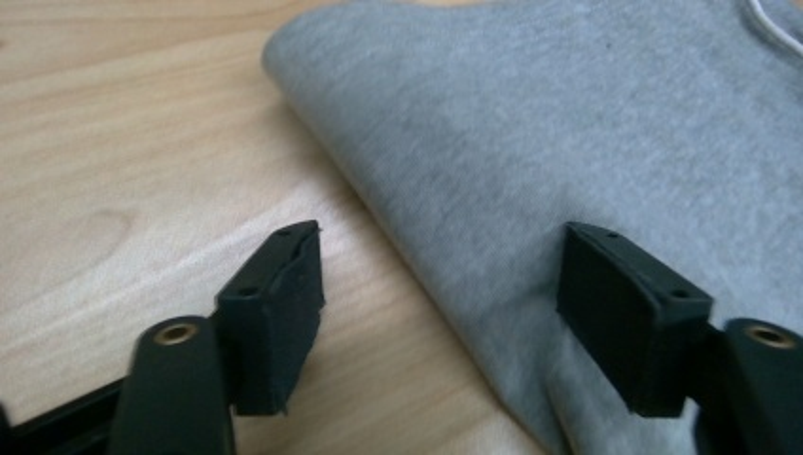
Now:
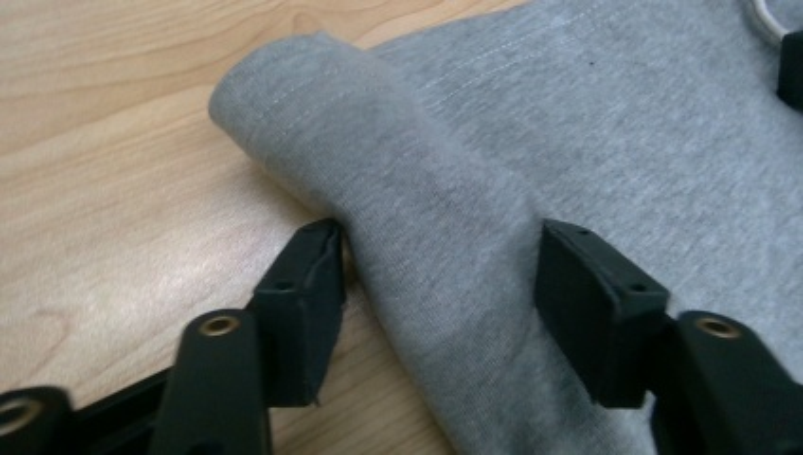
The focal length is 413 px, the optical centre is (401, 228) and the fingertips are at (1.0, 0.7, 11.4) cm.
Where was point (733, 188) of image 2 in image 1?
[727, 159]
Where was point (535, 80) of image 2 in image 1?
[560, 53]
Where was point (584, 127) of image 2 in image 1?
[603, 95]
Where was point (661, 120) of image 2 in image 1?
[667, 97]
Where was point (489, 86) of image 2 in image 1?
[522, 52]
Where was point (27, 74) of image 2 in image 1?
[94, 1]
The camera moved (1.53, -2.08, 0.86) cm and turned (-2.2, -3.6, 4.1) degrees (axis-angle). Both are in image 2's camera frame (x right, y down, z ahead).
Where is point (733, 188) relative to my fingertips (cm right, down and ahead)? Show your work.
In image 1: (727, 159)
Lens distortion: small
Without the rotation = (727, 159) rotated by (2.2, 3.6, -4.1) degrees = (768, 113)
Parallax in y = 113 - 188 = -75 px
Pixels from centre = 113 - 228 = -115 px
Depth = (focal length * move down - pixels from centre * move ahead) / parallax = (413 * (-2.08) - (-115) * 0.86) / (-75) = (-859.04 - (-98.9)) / (-75) = -760.14 / (-75) = 10.1 cm
Right of the camera = (x - centre x) * depth / focal length = (733 - 401) * 10.1 / 413 = 8.1 cm
Down from the camera = (y - centre y) * depth / focal length = (188 - 228) * 10.1 / 413 = -1.0 cm
From the fingertips = (right, down, depth) - fingertips = (8.1, -1.0, 10.1) - (1.0, 0.7, 11.4) = (7.1, -1.7, -1.3) cm
Between the fingers? no
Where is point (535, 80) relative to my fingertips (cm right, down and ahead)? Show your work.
In image 1: (560, 53)
Lens distortion: small
Without the rotation = (560, 53) rotated by (2.2, 3.6, -4.1) degrees = (580, 17)
Parallax in y = 17 - 80 = -63 px
Pixels from centre = 17 - 228 = -211 px
Depth = (focal length * move down - pixels from centre * move ahead) / parallax = (413 * (-2.08) - (-211) * 0.86) / (-63) = (-859.04 - (-181.46)) / (-63) = -677.58 / (-63) = 10.8 cm
Right of the camera = (x - centre x) * depth / focal length = (535 - 401) * 10.8 / 413 = 3.5 cm
Down from the camera = (y - centre y) * depth / focal length = (80 - 228) * 10.8 / 413 = -3.9 cm
From the fingertips = (right, down, depth) - fingertips = (3.5, -3.9, 10.8) - (1.0, 0.7, 11.4) = (2.5, -4.6, -0.6) cm
Between the fingers? no
